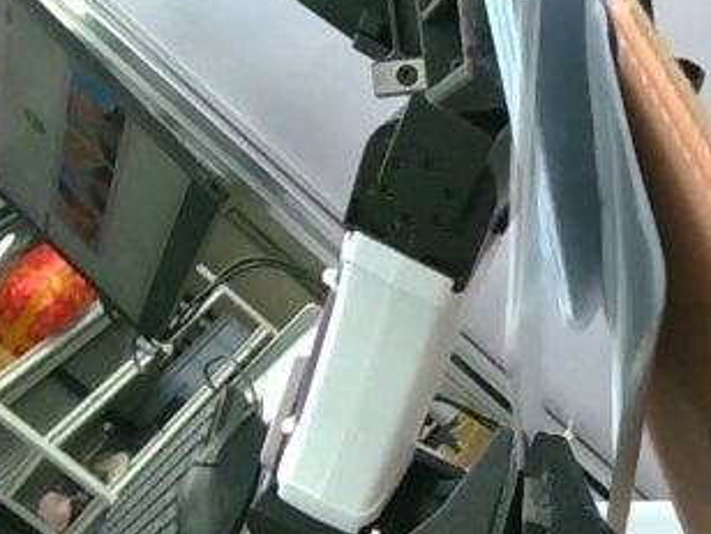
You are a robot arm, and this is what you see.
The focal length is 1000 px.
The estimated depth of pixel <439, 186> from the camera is 38 centimeters.
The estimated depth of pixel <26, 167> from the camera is 84 centimeters.
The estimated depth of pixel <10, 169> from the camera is 87 centimeters.
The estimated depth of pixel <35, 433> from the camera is 434 centimeters.
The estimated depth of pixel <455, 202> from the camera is 39 centimeters.
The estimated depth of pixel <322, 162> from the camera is 79 centimeters.
